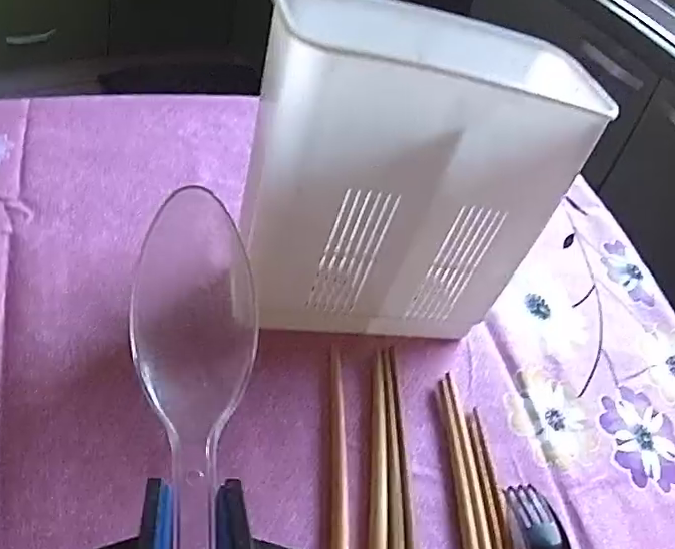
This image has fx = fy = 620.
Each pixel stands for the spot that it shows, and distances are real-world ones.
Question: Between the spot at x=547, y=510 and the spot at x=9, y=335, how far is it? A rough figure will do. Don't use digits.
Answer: twenty-eight centimetres

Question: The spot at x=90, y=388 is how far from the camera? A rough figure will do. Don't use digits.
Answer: twenty-six centimetres

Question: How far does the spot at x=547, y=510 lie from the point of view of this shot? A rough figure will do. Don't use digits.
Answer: twenty-eight centimetres

